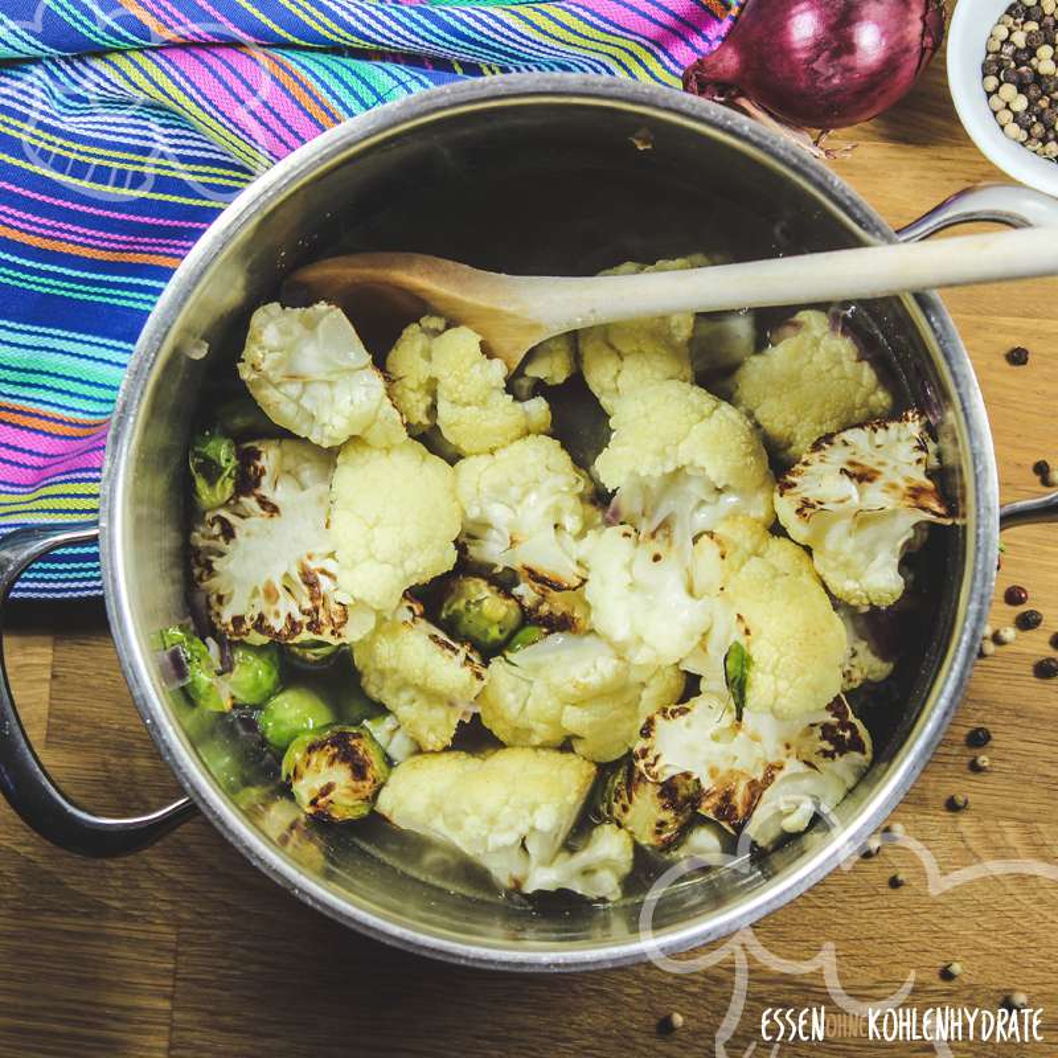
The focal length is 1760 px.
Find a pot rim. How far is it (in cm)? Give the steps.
Location: (946, 669)
Edge pixels: (291, 154), (807, 888)
Size in pixels = √((807 - 291)² + (888 - 154)²) = 897 px
Physical size ≈ 24.8 cm
Depth = focal length · physical size / size in pixels = 1760 · 24.8 / 897 = 48.7 cm
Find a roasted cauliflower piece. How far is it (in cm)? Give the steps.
Location: (500, 810)
Edge pixels: (389, 780), (630, 860)
Size in pixels = √((630 - 389)² + (860 - 780)²) = 254 px
Physical size ≈ 7.6 cm
Depth = focal length · physical size / size in pixels = 1760 · 7.6 / 254 = 52.7 cm
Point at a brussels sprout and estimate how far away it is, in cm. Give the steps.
Location: (336, 773)
Edge pixels: (283, 774), (389, 771)
Size in pixels = √((389 - 283)² + (774 - 771)²) = 106 px
Physical size ≈ 3.2 cm
Depth = focal length · physical size / size in pixels = 1760 · 3.2 / 106 = 53.1 cm
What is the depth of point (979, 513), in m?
0.486
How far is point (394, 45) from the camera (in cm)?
53.3
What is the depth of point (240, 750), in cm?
54.5
